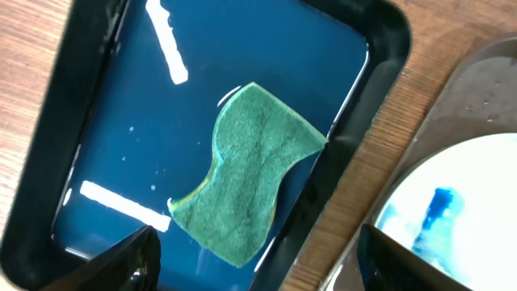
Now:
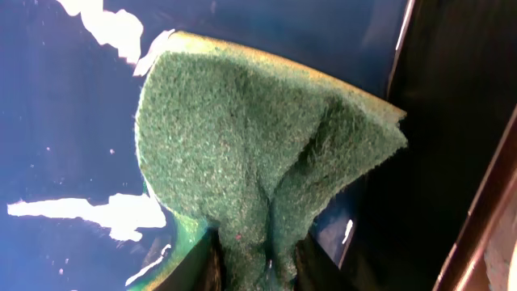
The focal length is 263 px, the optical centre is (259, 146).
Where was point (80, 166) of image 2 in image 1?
[187, 125]
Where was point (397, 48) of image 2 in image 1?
[340, 117]
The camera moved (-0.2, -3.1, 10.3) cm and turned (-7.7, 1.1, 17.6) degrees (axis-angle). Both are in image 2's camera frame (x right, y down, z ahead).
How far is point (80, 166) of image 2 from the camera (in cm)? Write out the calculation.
Match in image 1: (187, 125)
Lens distortion: small
With the camera's turn undone = (187, 125) rotated by (7.7, -1.1, -17.6) degrees = (172, 113)
Shift in x = 172 - 80 = 92 px
Pixels from centre = 172 - 259 = -87 px
Depth = (focal length · move right - pixels from centre · move ahead) / shift = (263 · (-0.2) - (-87) · 10.3) / 92 = (-52.6 - (-896.1)) / 92 = 843.5 / 92 = 9.2 cm
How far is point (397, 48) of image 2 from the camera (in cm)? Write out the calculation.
Match in image 1: (340, 117)
Lens distortion: small
With the camera's turn undone = (340, 117) rotated by (7.7, -1.1, -17.6) degrees = (319, 58)
Shift in x = 319 - 397 = -78 px
Pixels from centre = 319 - 259 = 60 px
Depth = (focal length · move right - pixels from centre · move ahead) / shift = (263 · (-0.2) - 60 · 10.3) / (-78) = (-52.6 - 618) / (-78) = -670.6 / (-78) = 8.6 cm
